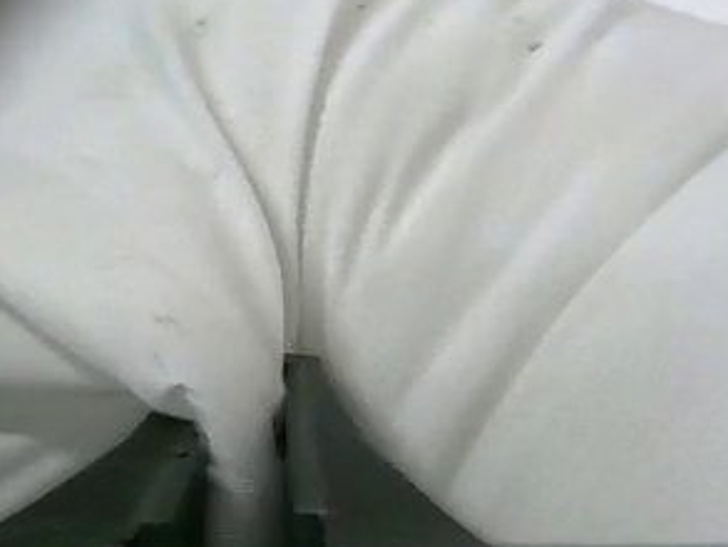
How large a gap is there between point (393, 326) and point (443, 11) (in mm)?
58

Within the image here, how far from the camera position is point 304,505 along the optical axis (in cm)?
9.0

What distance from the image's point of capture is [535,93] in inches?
6.38

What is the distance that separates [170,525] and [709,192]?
0.10 meters

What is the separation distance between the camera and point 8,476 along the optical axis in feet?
0.47

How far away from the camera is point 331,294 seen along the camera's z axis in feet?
0.49

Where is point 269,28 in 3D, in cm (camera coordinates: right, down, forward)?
(-1.6, -4.2, 16.8)

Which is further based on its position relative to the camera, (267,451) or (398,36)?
(398,36)

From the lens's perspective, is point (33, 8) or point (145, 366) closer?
point (145, 366)

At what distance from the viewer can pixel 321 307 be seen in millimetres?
149

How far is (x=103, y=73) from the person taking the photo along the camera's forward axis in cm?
16.6

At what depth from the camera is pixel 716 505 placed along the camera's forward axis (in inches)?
5.25

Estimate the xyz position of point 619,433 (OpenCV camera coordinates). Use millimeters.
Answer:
(36, 22, 139)

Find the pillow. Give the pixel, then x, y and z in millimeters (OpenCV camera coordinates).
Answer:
(597, 165), at (37, -17, 156)

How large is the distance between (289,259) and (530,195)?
0.04 metres

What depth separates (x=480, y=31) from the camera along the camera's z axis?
0.546ft

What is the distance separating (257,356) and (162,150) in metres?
0.04
